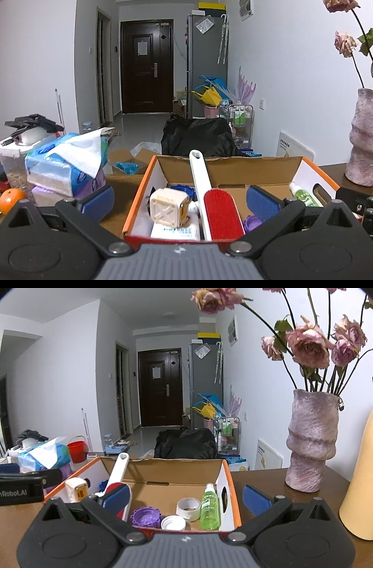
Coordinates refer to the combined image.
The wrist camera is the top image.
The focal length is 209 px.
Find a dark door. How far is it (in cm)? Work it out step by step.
Pixel: (147, 67)
Endpoints: (120, 67), (173, 66)
Apparent size = √((173 - 120)² + (67 - 66)²) = 53 px
True size ≈ 115.0 cm
Depth = focal length · true size / apparent size = 209 · 115.0 / 53 = 453.5 cm
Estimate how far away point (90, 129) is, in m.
2.73
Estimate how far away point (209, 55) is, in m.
2.71
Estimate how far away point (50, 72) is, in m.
2.17
